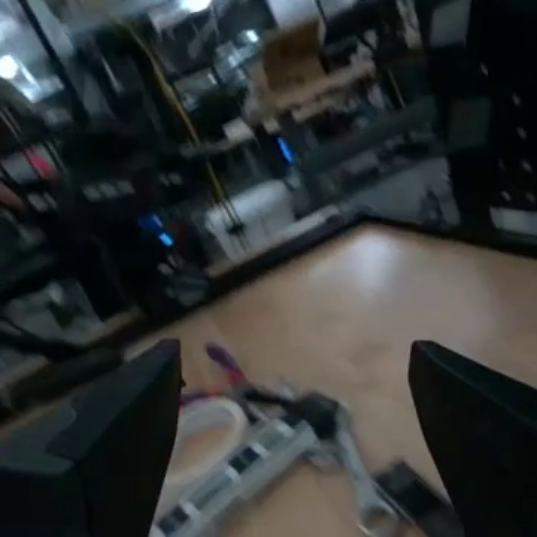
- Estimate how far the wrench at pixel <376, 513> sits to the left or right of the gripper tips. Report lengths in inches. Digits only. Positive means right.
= 2.5
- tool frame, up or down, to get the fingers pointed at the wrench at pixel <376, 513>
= down
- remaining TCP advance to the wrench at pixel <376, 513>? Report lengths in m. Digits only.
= 0.123
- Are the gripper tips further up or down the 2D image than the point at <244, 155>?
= down
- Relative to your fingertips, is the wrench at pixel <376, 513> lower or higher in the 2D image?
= lower
